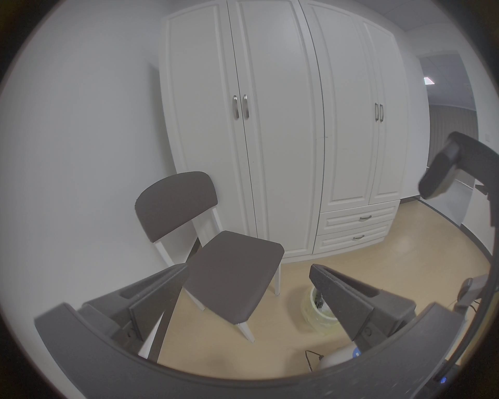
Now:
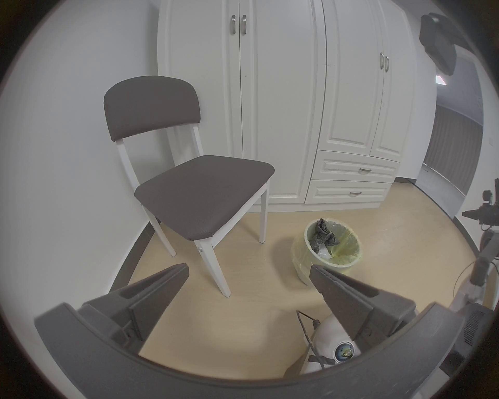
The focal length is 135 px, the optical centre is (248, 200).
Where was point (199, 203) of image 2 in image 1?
[234, 296]
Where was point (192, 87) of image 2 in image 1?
[207, 175]
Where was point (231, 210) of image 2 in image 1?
[256, 301]
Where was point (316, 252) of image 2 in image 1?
[320, 307]
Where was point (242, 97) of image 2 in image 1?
[251, 180]
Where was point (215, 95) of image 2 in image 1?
[228, 180]
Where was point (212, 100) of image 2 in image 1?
[225, 184]
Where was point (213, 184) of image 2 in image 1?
[239, 275]
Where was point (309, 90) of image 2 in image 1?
[309, 165]
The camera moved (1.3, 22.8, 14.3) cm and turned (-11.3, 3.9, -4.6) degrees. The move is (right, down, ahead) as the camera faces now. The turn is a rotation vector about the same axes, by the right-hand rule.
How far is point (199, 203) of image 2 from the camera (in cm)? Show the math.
Same point in image 1: (234, 296)
Lens distortion: too large to triangulate
Depth ≈ 29.7 cm
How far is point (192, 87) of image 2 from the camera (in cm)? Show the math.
Same point in image 1: (207, 175)
Lens distortion: too large to triangulate
Depth ≈ 45.5 cm
